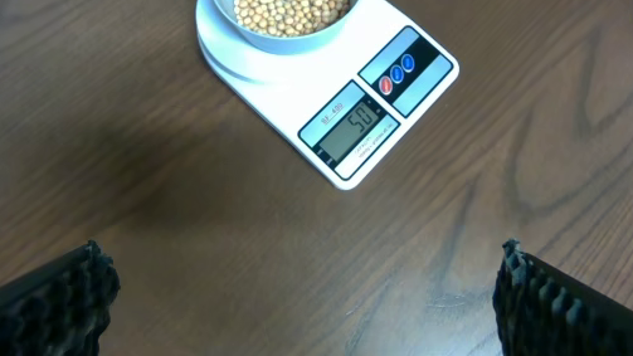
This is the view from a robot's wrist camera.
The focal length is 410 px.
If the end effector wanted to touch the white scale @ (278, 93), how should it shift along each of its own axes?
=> left by 23 millimeters / down by 50 millimeters / forward by 246 millimeters
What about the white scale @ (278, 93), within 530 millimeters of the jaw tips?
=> yes
